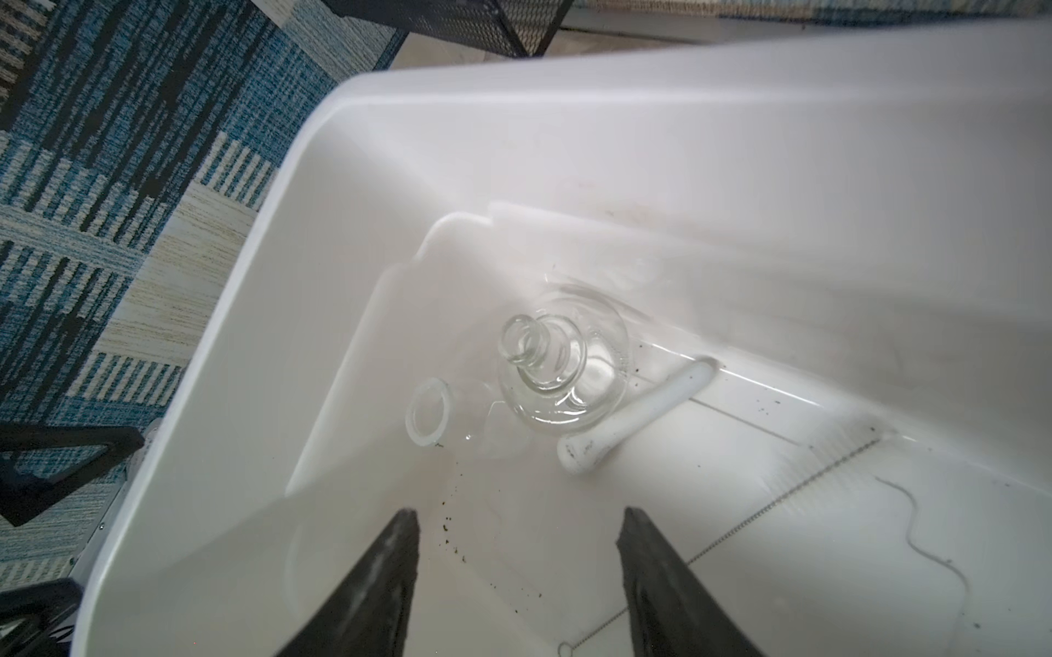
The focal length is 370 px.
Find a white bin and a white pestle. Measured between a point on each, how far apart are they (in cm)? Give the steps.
White bin: at (801, 197), depth ≈ 7.7 cm
White pestle: at (582, 450), depth ≈ 21.4 cm
Gap in the image plane ≈ 9.6 cm
Depth gap = 21.4 - 7.7 = 13.7 cm
Straight-line distance = √(gap in the image plane² + depth gap²) = √(9.6² + 13.7²) = 16.7 cm
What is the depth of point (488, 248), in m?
0.20
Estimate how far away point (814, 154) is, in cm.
6.8
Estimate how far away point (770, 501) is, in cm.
18.0
